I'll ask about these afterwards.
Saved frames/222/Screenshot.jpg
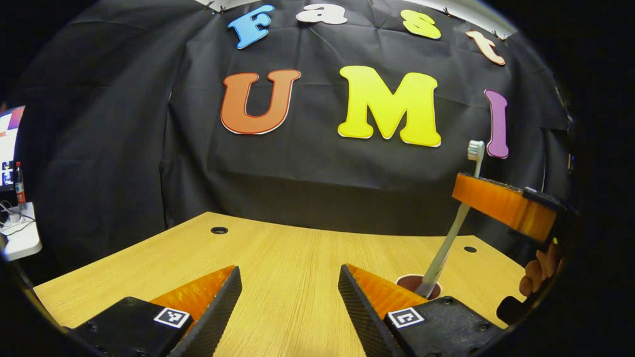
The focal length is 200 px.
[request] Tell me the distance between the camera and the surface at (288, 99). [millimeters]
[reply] 610 millimeters.
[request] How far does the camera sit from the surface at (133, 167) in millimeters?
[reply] 450 millimeters.
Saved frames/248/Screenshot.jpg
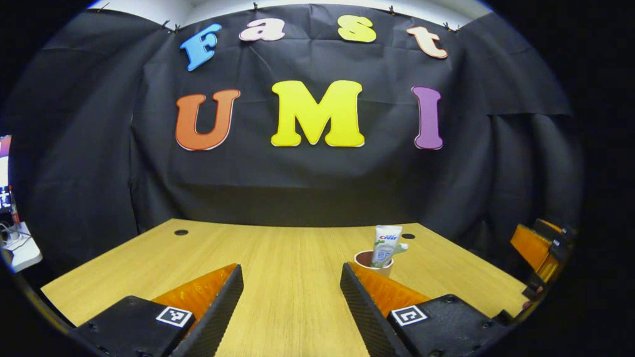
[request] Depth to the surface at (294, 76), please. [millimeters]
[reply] 597 millimeters.
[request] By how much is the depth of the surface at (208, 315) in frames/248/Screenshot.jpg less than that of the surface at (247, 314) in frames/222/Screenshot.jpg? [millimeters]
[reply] 142 millimeters.
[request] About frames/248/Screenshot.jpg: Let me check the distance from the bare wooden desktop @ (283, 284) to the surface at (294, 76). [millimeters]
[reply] 682 millimeters.
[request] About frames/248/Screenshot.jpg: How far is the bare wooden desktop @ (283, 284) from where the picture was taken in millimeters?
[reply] 347 millimeters.
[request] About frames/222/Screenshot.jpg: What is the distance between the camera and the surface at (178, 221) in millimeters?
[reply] 629 millimeters.
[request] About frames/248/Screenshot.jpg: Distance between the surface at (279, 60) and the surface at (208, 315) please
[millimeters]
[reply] 761 millimeters.
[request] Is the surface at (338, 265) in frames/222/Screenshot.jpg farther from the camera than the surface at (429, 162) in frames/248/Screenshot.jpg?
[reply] No.
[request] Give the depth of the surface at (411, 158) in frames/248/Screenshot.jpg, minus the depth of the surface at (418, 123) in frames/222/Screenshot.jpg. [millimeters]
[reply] 96 millimeters.
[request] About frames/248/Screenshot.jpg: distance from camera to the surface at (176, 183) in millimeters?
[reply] 605 millimeters.
